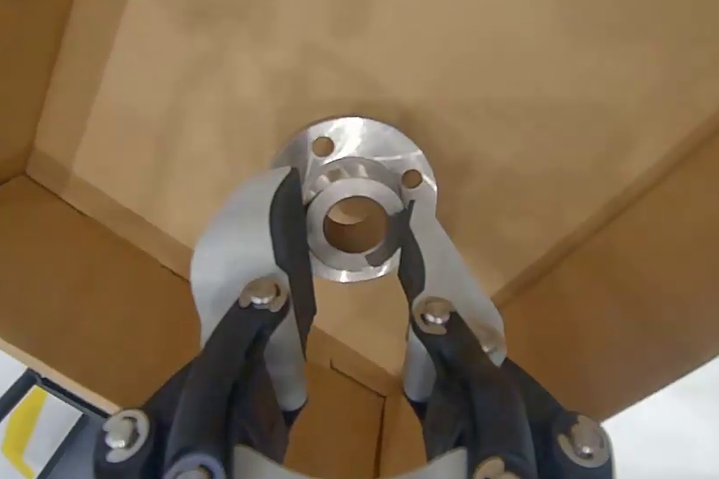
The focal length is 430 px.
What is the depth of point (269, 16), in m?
0.14
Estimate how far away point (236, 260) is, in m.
0.10
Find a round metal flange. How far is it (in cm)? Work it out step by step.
Pixel: (357, 163)
Opposite edges: (333, 118), (391, 270)
Span in pixels = √((391 - 333)² + (270 - 118)²) = 163 px
Actual span ≈ 5.4 cm
Distance from the camera = focal length × actual span / span in pixels = 430 × 5.4 / 163 = 14.2 cm
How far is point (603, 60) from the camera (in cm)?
12.7
